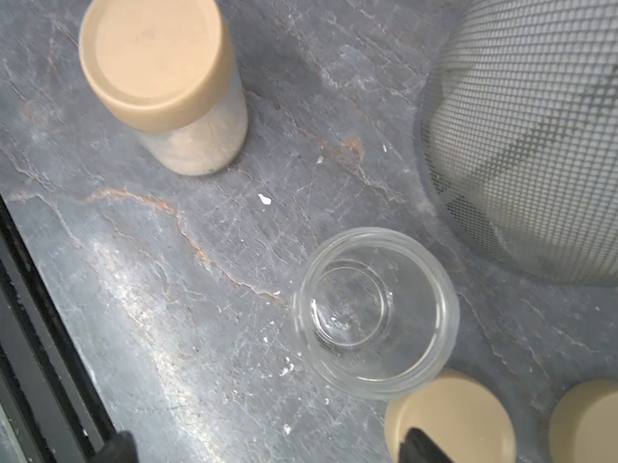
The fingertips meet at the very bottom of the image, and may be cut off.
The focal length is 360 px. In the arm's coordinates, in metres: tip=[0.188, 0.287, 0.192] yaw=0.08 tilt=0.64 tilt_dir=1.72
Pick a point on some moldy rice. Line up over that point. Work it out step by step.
Moldy rice: at (195, 147)
Where the gripper would land: (282, 358)
Gap right in the image ~ -0.057 m
Gap up in the image ~ 0.132 m
Image right, in the arm's axes = (cos(yaw), sin(yaw)) = (cos(0.08), sin(0.08)) = (0.997, 0.080)
Image up, in the arm's axes = (-sin(yaw), cos(yaw)) = (-0.080, 0.997)
Move = gap right * image right + gap up * image up = -0.057 * (0.997, 0.080) + 0.132 * (-0.080, 0.997) = (-0.067, 0.127) m
New position = tip + move = (0.188, 0.287) + (-0.067, 0.127) = (0.121, 0.414) m
Distance to move = sqrt((-0.067)**2 + 0.127**2) = 0.144 m
Lined up to begin with (within 0.02 m)? 0.144 >= 0.02, so no
